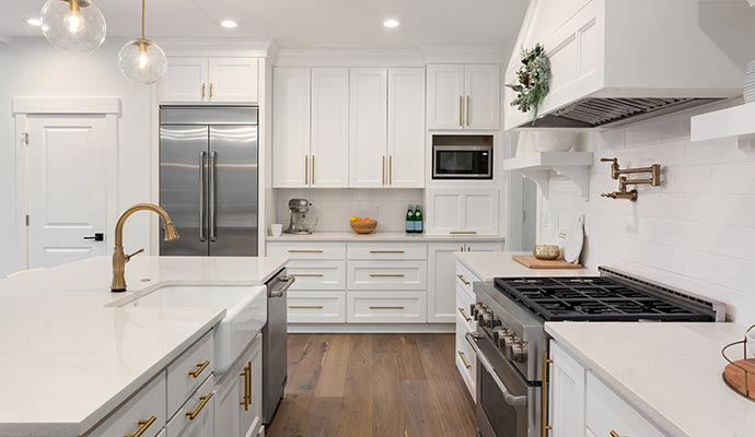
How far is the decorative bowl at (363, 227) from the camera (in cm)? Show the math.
Edges: (350, 227), (377, 224)
Actual span ≈ 25.2 cm
Apparent span = √((377 − 350)² + (227 − 224)²) = 27 px
Focal length ≈ 540 px
Depth = focal length × actual span / apparent span = 540 × 25.2 / 27 = 504.0 cm
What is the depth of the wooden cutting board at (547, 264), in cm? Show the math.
Edges: (511, 257), (582, 267)
Actual span ≈ 39.4 cm
Apparent span = √((582 − 511)² + (267 − 257)²) = 72 px
Depth = focal length × actual span / apparent span = 540 × 39.4 / 72 = 295.5 cm
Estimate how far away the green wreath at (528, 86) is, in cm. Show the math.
Edges: (542, 45), (514, 107)
Actual span ≈ 31.0 cm
Apparent span = √((542 − 514)² + (107 − 45)²) = 68 px
Depth = focal length × actual span / apparent span = 540 × 31.0 / 68 = 246.2 cm
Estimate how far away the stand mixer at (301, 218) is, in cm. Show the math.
Edges: (299, 198), (299, 233)
Actual span ≈ 35.2 cm
Apparent span = 233 − 198 = 35 px
Depth = focal length × actual span / apparent span = 540 × 35.2 / 35 = 543.1 cm
